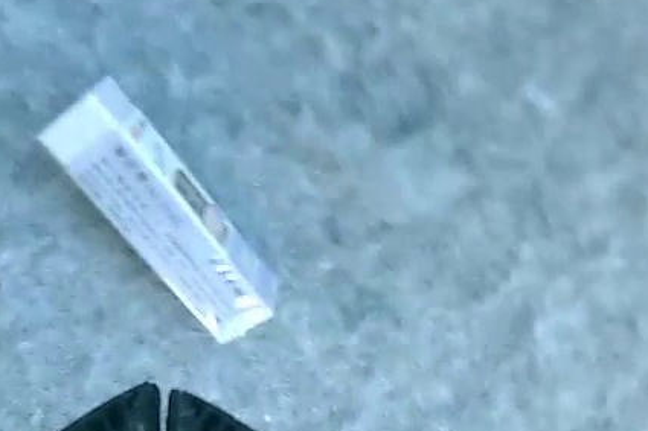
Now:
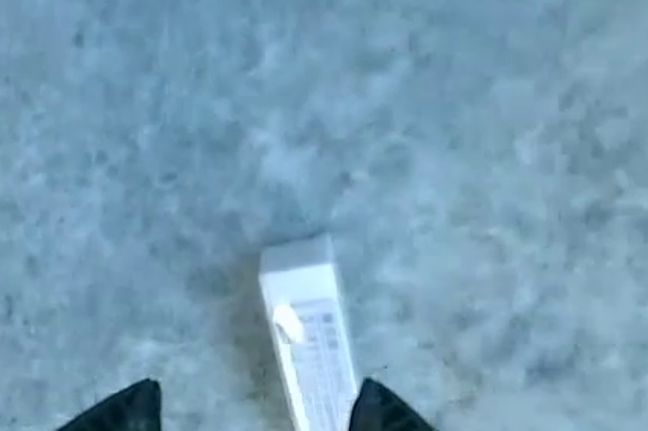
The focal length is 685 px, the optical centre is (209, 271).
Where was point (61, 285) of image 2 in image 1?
out of view
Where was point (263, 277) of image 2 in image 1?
[48, 138]
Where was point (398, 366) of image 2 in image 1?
[256, 182]
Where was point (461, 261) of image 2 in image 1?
[254, 43]
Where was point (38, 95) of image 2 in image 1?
out of view
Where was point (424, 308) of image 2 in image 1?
[247, 110]
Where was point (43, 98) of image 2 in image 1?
out of view
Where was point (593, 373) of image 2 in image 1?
[462, 105]
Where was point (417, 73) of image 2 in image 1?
out of view
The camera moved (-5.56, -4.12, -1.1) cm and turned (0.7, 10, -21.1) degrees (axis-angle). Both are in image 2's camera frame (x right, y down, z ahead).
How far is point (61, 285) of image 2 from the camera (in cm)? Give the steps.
Same point in image 1: out of view, so can't triangulate
Depth ≈ 16.1 cm
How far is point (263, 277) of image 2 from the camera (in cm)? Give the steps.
Same point in image 1: (48, 138)
Lens distortion: small
Corrected for the turn = (48, 138) rotated by (-0.7, -10, 21.1) degrees = (-20, 66)
Shift in x = -20 − 263 = -283 px
Pixels from centre = -20 − 209 = -229 px
Depth = (focal length × move right − pixels from centre × move ahead) / shift = (685 × (-5.56) − (-229) × (-1.1)) / (-283) = (-3808.6 − 251.9) / (-283) = -4060.5 / (-283) = 14.3 cm
